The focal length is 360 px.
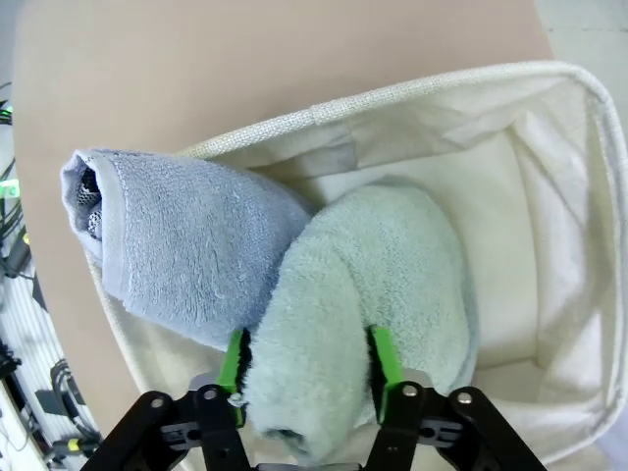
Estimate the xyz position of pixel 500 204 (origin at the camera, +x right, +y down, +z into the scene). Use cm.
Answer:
(13.9, -2.9, 24.1)

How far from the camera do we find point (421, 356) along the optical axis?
0.468 ft

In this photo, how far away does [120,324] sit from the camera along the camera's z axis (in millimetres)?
171

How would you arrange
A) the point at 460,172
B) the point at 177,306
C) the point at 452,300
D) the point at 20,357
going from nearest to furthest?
the point at 177,306 < the point at 452,300 < the point at 460,172 < the point at 20,357

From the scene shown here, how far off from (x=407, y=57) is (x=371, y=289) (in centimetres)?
19.7

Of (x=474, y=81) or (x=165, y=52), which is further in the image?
(x=165, y=52)

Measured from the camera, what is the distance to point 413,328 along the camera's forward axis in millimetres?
142

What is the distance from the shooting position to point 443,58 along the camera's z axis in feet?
0.77

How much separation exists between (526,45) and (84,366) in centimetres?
57.8

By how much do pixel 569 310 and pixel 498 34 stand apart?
0.721 feet

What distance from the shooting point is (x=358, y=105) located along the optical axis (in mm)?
135

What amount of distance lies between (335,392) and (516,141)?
0.22 metres

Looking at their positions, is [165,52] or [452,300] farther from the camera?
[165,52]

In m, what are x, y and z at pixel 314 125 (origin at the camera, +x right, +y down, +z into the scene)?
(0.000, -0.048, 0.142)

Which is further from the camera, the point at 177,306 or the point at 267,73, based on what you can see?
the point at 267,73

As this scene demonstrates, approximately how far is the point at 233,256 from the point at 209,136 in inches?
7.03

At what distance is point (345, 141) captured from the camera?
0.19m

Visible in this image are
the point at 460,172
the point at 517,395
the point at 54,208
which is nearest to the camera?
the point at 517,395

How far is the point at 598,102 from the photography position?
125 mm

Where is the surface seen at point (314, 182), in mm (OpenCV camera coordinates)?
(0, -46, 266)

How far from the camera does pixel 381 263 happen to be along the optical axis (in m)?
0.14

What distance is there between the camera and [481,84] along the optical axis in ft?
0.44

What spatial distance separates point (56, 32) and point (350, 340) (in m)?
0.48
